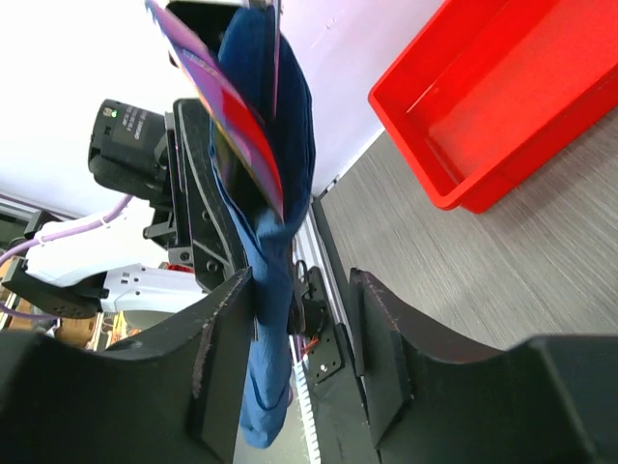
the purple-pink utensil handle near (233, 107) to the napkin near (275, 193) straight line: 1 inch
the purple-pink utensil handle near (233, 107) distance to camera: 4 inches
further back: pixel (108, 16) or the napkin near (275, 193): pixel (108, 16)
